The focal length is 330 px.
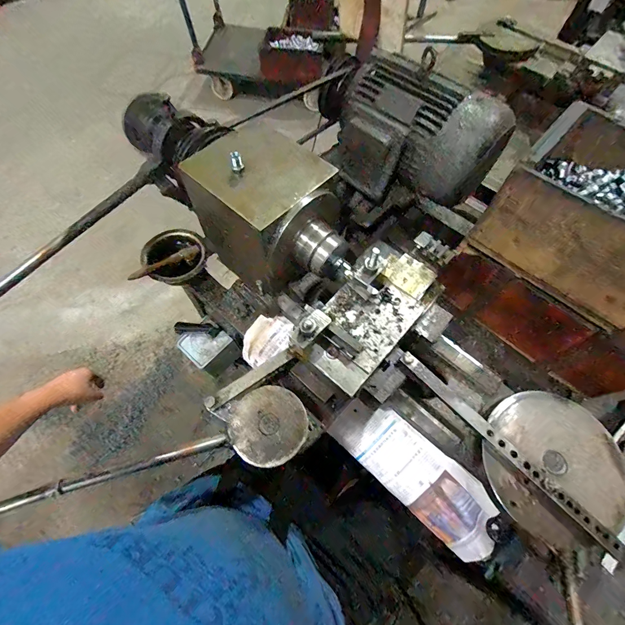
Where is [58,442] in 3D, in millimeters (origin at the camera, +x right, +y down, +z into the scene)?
(-959, 490, 1226)

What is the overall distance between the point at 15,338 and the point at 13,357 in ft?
0.27

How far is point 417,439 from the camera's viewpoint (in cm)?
54.6

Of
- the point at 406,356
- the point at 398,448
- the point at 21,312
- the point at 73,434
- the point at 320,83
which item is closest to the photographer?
the point at 406,356

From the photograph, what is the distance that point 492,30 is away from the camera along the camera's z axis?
0.98 metres

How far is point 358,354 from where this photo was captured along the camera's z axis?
0.44 metres

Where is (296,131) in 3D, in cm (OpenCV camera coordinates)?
(-3.5, -39.4, 70.9)

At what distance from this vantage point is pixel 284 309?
1.835 feet

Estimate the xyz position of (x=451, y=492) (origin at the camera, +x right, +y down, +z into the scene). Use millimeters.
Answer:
(221, 285, 516)

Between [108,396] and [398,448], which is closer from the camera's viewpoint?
[398,448]

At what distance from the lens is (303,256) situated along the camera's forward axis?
1.545 ft

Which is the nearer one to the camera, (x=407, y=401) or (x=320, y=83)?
(x=407, y=401)

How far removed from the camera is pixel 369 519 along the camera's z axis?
0.59 meters

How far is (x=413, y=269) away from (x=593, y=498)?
15.18 inches

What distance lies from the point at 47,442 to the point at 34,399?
3.243ft

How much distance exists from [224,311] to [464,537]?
59.6 cm

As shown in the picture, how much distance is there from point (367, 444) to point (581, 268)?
42.5 cm

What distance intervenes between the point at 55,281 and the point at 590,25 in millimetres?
3127

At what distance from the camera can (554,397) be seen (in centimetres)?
47.8

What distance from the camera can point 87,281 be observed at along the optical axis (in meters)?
1.53

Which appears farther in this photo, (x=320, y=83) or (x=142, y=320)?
(x=142, y=320)

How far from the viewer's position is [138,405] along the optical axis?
51.38 inches

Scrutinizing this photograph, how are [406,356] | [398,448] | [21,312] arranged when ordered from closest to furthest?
[406,356] → [398,448] → [21,312]
